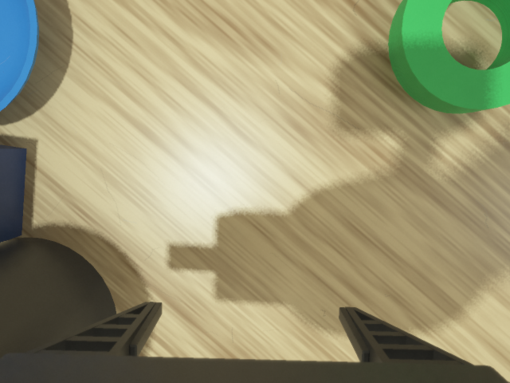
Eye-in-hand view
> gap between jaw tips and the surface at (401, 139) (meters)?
0.098 meters, roughly.
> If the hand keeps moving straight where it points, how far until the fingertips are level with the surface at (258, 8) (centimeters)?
About 3.9 centimeters, forward only.
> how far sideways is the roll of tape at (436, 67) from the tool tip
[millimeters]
About 71 millimeters to the right.
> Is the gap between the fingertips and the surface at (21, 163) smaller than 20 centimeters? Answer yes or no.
yes
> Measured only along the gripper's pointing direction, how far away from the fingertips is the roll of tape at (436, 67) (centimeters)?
About 1.4 centimeters, forward only.
